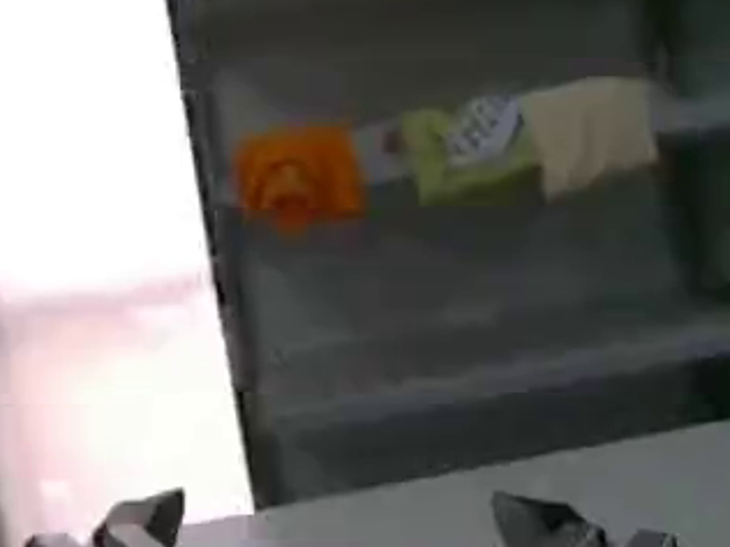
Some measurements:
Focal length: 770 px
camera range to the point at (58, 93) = 1.6 m
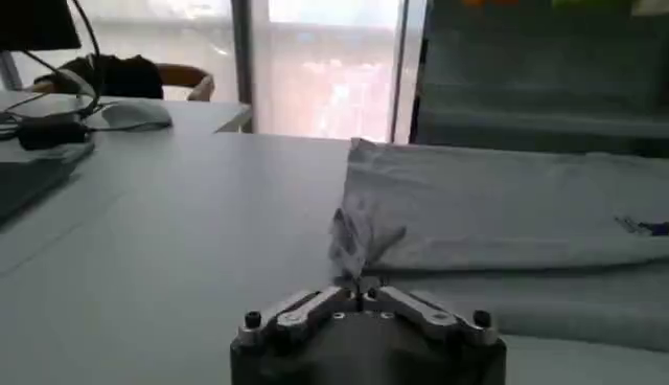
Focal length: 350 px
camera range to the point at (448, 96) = 1.2 m
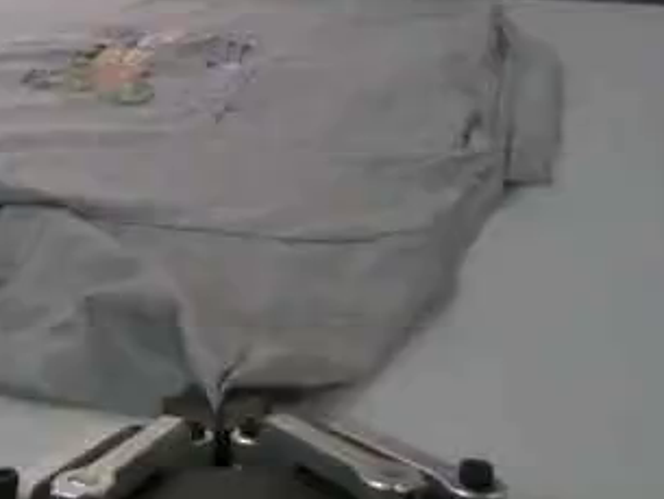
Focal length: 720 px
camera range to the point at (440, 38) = 0.6 m
